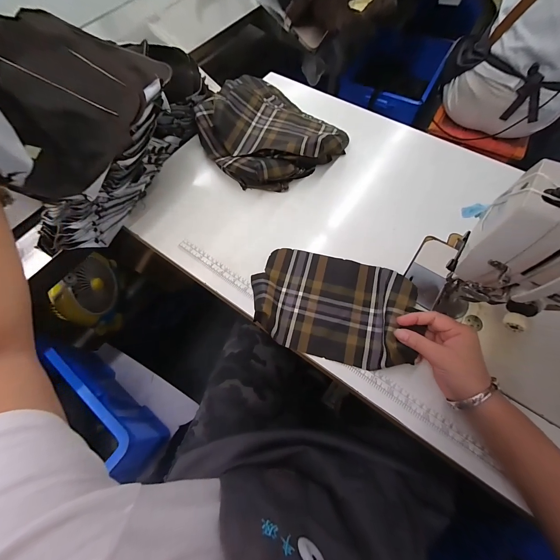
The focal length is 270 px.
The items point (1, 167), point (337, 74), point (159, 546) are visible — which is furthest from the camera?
point (337, 74)

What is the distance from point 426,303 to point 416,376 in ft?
0.383

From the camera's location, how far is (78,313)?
0.743m

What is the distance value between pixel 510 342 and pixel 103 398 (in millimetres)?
718

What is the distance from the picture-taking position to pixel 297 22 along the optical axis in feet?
2.675

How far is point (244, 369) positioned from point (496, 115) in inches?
41.51

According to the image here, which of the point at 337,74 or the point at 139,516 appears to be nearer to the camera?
the point at 139,516

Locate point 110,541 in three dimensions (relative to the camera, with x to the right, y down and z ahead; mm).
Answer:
(-105, 162, 165)

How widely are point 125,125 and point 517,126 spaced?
1.054 m

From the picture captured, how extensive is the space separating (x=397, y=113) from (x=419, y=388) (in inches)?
43.20

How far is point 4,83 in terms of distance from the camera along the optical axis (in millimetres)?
367

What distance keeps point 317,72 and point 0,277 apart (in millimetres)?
1275

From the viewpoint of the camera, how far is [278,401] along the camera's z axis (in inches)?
20.29

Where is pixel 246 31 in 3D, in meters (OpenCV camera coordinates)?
(-0.139, -1.019, 1.088)

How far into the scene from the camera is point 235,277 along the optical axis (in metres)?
0.439

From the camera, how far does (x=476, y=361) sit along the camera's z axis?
30.7 centimetres

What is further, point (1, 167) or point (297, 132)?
point (297, 132)

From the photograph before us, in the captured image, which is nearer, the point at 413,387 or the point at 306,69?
the point at 413,387

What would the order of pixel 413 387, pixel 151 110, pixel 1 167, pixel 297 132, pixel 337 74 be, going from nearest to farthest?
pixel 1 167 → pixel 413 387 → pixel 151 110 → pixel 297 132 → pixel 337 74

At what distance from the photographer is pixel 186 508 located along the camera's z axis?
0.221m

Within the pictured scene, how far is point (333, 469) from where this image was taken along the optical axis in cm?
46.7

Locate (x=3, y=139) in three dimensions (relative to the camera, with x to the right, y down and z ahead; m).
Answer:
(-0.271, -0.138, 0.261)

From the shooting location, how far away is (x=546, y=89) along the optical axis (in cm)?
72.8
